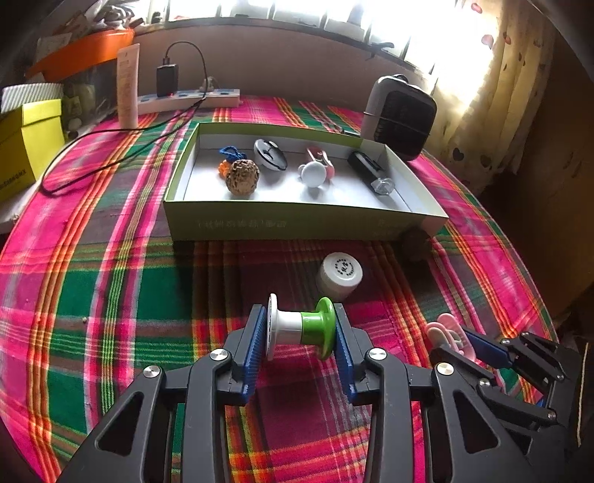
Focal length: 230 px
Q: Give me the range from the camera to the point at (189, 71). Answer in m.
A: 0.403 m, roughly.
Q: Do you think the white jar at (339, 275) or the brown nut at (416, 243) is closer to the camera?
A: The white jar is closer to the camera.
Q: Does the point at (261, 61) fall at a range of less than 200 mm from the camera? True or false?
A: False.
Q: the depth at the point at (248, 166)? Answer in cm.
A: I'd estimate 17.3 cm.
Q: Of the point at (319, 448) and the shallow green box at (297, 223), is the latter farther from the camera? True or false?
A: True.
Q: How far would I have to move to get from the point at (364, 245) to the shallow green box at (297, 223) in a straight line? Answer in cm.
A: Looks like 6.4 cm.
